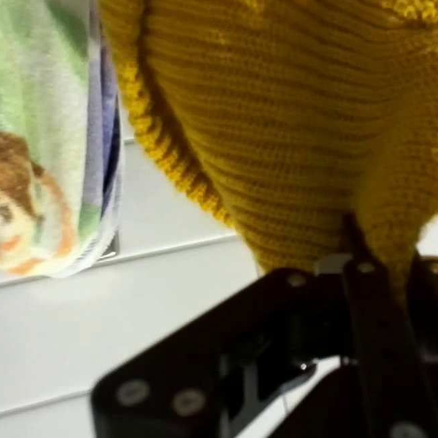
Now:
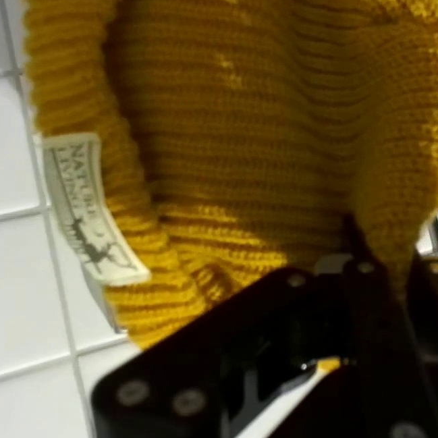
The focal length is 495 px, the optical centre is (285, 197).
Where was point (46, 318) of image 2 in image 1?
hidden
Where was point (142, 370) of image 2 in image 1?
on the gripper
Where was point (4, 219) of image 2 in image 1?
hidden
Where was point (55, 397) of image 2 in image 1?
[239, 263]
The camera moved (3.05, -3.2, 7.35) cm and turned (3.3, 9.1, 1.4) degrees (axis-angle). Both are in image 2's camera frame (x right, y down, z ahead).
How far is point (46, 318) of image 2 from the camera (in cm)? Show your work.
Same point in image 1: hidden, so can't triangulate
Depth ≈ 23.8 cm
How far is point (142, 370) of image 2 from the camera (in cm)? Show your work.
Same point in image 1: it moves with the camera, so can't triangulate
Depth ≈ 9.0 cm
